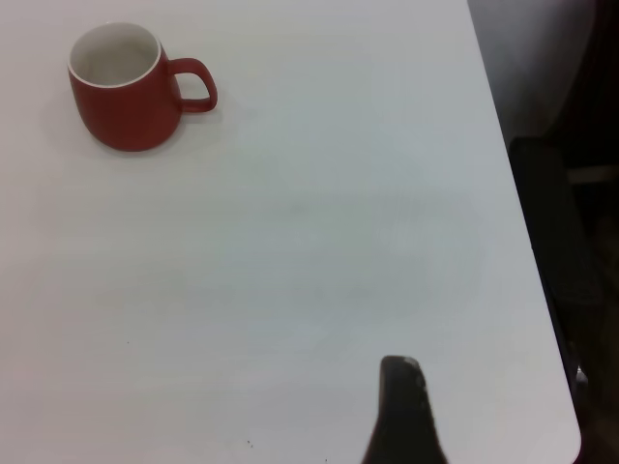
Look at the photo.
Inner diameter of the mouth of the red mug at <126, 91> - 3.1 inches
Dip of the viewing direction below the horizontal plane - 61 deg
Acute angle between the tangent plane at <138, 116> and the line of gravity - 4 deg
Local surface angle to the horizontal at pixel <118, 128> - 87 deg
